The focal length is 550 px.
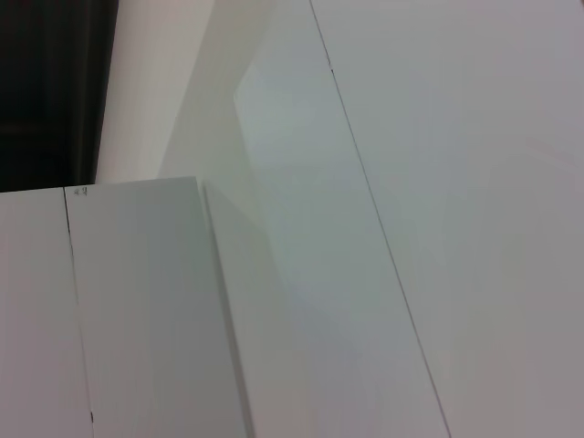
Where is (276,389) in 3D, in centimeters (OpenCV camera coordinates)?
(-4.2, 33.5, 110.6)

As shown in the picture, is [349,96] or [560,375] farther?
[349,96]

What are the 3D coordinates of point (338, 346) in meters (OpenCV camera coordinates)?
(0.065, 0.197, 0.871)

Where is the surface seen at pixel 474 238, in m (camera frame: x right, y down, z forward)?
(0.189, 0.019, 0.594)

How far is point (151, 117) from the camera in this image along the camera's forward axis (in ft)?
5.784

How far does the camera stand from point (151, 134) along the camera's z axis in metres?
1.784

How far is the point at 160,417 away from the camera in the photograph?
1.288 meters

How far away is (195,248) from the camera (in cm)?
143.3

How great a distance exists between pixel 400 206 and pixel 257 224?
0.465 m

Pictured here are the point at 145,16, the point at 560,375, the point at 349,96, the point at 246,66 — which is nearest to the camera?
the point at 560,375

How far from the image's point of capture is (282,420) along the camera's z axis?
109.7 centimetres

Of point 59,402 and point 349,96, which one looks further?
point 59,402

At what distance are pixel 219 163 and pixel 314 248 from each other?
0.454 meters

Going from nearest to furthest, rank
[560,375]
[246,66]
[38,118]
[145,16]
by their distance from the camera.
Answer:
1. [560,375]
2. [246,66]
3. [145,16]
4. [38,118]

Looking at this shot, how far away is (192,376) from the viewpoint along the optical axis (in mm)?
1333

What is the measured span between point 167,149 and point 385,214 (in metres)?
1.073

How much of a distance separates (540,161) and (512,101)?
66 millimetres

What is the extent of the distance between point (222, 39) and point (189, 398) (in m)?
0.822

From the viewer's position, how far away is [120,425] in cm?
126.4

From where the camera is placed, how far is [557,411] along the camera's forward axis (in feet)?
1.720

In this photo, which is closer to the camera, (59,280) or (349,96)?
(349,96)

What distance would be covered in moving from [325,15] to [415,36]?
8.19 inches

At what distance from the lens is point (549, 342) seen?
0.525 m
